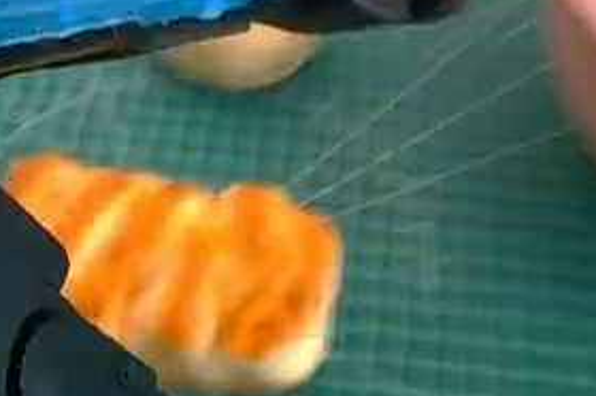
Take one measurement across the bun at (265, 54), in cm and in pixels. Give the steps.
True size ≈ 6.3 cm
Edges: (167, 74), (325, 42)
Size in the image = √((325 − 167)² + (74 − 42)²) = 161 px
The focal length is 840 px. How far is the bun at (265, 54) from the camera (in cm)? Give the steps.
Distance = focal length × true size ÷ size in the image = 840 × 6.3 ÷ 161 = 32.9 cm
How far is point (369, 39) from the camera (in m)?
0.336
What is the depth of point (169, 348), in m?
0.226
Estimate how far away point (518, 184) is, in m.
0.300
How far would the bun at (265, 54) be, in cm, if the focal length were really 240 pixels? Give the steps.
Distance = focal length × true size ÷ size in the image = 240 × 6.3 ÷ 161 = 9.4 cm
